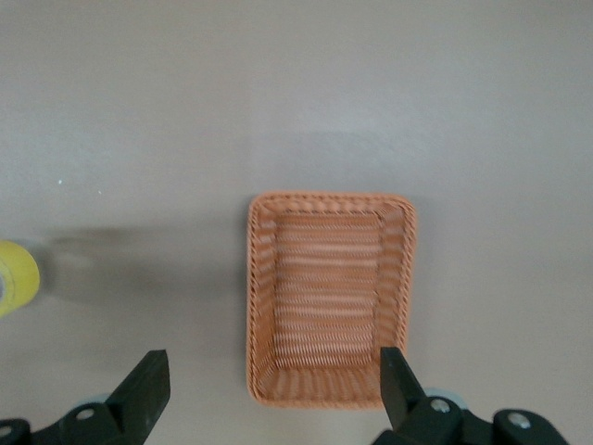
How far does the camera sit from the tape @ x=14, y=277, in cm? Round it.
Approx. 50 cm
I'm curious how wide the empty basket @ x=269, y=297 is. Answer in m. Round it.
Approx. 0.25 m
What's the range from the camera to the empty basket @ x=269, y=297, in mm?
Approx. 586 mm
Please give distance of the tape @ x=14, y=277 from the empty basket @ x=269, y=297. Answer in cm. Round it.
Approx. 37 cm
